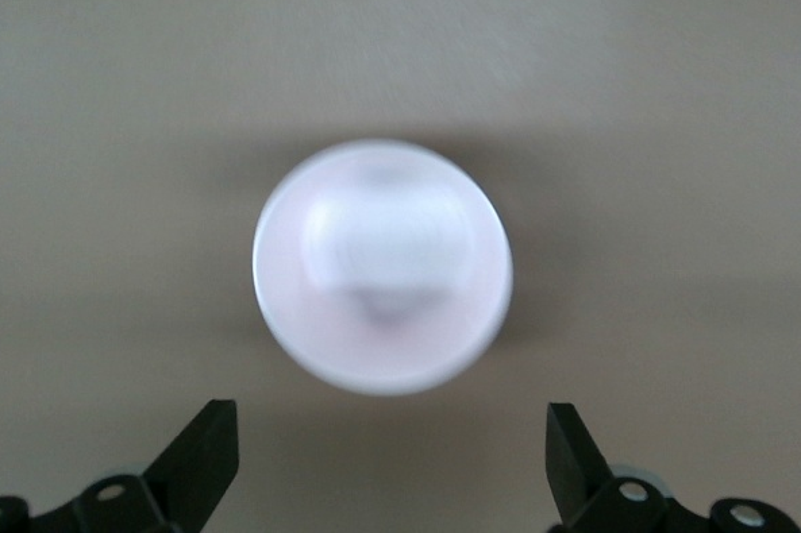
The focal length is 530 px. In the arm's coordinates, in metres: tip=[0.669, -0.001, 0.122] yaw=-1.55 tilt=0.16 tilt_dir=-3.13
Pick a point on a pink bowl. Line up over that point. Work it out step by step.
Pink bowl: pixel (382, 266)
Spot straight below the gripper: (408, 275)
Offset right in the image ≈ -0.014 m
Offset up in the image ≈ 0.005 m
Image right, in the arm's axes = (cos(yaw), sin(yaw)) = (cos(-1.55), sin(-1.55)) = (0.021, -1.000)
Image up, in the arm's axes = (-sin(yaw), cos(yaw)) = (1.000, 0.021)
Move = offset right · image right + offset up · image up = -0.014 · (0.021, -1.000) + 0.005 · (1.000, 0.021) = (0.005, 0.014) m
New position = tip + move = (0.669, -0.001) + (0.005, 0.014) = (0.674, 0.013) m
Distance to move = √(0.005² + 0.014²) = 0.015 m
Lined up before the move (within 0.02 m)? 0.015 < 0.02, so yes
